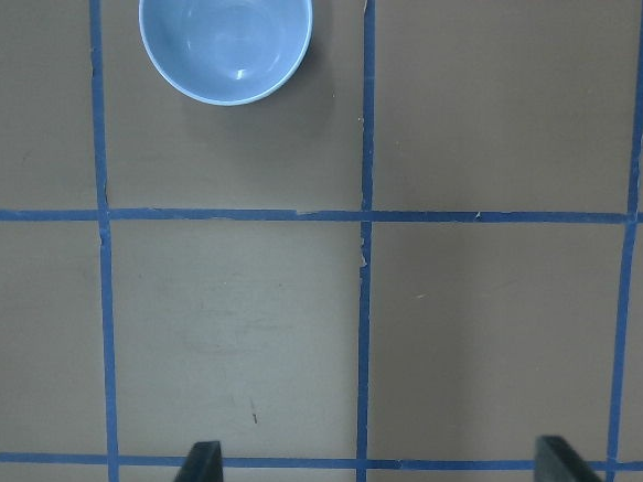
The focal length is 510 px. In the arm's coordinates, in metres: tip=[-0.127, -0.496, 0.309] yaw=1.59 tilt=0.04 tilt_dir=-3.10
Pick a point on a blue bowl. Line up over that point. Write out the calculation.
Blue bowl: at (227, 52)
Where the gripper would land: (351, 303)
Error right in the image ≈ -0.105 m
Error up in the image ≈ 0.226 m
Image right, in the arm's axes = (cos(yaw), sin(yaw)) = (cos(1.59), sin(1.59)) = (-0.019, 1.000)
Image up, in the arm's axes = (-sin(yaw), cos(yaw)) = (-1.000, -0.019)
Move = error right · image right + error up · image up = -0.105 · (-0.019, 1.000) + 0.226 · (-1.000, -0.019) = (-0.224, -0.109) m
New position = tip + move = (-0.127, -0.496) + (-0.224, -0.109) = (-0.351, -0.605) m
Length of the move = √((-0.224)² + (-0.109)²) = 0.249 m
Already lined up (within 0.02 m)? 0.249 ≥ 0.02, so no
